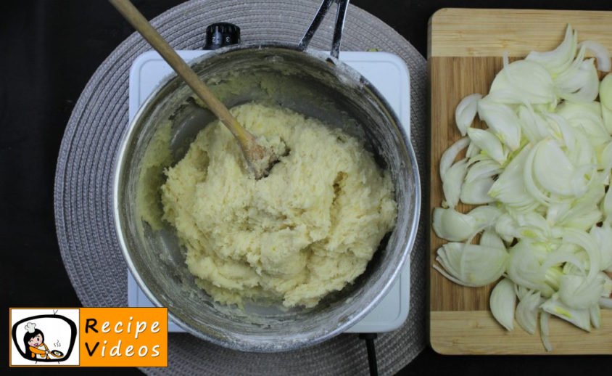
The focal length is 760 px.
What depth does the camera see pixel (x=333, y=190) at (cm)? 55.0 cm
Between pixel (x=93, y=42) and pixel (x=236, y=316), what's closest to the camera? Pixel (x=236, y=316)
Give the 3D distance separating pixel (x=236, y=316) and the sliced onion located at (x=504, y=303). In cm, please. 22.3 cm
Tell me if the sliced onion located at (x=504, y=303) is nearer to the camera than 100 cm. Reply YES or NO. YES
